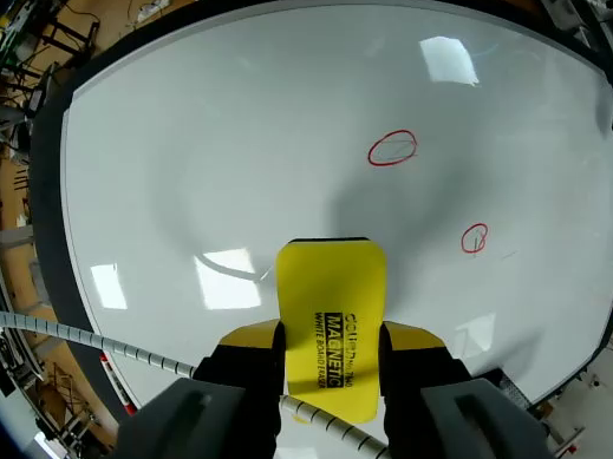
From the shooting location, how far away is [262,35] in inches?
6.39

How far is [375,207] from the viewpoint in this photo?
18.0cm

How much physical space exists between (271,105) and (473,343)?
293mm

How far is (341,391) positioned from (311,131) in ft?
0.548

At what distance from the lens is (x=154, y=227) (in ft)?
0.638

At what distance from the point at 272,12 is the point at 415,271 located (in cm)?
26.0

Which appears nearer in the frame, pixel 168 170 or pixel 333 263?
pixel 333 263

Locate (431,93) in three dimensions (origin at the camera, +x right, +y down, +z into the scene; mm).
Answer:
(100, -110, 161)

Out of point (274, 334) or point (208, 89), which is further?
point (208, 89)

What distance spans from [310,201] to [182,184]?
10.7cm

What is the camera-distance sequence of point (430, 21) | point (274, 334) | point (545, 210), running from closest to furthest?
point (274, 334)
point (430, 21)
point (545, 210)

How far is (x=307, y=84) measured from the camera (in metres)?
0.168

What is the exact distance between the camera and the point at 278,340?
91mm

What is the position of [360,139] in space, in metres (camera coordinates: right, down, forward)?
(0.039, -0.066, 0.173)

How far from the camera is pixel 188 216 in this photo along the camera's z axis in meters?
0.190

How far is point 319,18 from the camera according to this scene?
15.6 centimetres

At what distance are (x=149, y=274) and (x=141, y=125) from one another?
0.139m

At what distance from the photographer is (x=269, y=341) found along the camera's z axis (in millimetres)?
84

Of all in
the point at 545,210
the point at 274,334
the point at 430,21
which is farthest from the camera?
the point at 545,210

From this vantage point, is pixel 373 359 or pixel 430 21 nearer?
pixel 373 359

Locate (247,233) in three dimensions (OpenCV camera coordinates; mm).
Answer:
(-46, 3, 189)

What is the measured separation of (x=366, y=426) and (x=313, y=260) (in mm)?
261

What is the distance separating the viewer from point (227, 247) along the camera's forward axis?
0.630 feet
